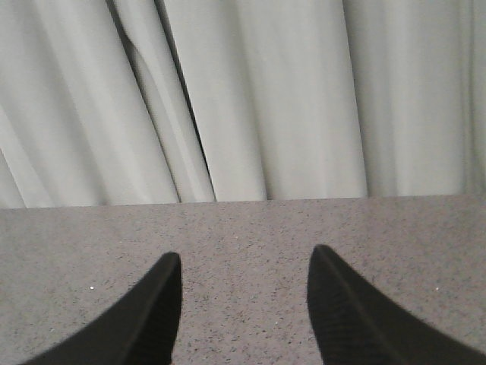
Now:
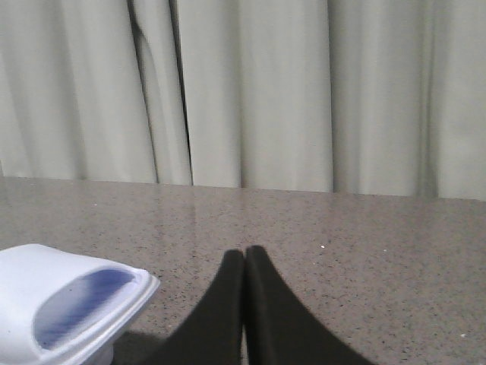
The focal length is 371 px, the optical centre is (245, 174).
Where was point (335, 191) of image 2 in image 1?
[370, 195]
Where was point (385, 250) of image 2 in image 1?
[439, 286]
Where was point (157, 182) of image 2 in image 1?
[179, 202]
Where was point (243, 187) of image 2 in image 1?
[270, 199]
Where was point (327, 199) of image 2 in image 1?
[364, 205]
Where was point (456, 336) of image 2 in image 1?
out of view
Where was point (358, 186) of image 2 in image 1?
[395, 188]
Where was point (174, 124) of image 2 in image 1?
[187, 142]
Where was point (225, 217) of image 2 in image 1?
[256, 247]
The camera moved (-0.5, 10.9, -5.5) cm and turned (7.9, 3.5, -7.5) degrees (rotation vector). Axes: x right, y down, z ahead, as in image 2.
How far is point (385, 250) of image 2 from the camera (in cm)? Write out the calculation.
Same point in image 1: (439, 286)
Lens distortion: small
Corrected for the turn = (439, 286) rotated by (-7.9, -3.5, 7.5) degrees = (401, 364)
Parallax in y = 364 - 250 = 114 px
Pixels from centre = 364 - 174 = 190 px
Depth = (focal length × move down - pixels from centre × move ahead) / parallax = (371 × 10.9 - 190 × (-5.5)) / 114 = (4043.9 - (-1045)) / 114 = 5088.9 / 114 = 44.6 cm
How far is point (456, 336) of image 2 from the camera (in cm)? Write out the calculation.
Same point in image 1: out of view, so can't triangulate
Depth ≈ 30.9 cm
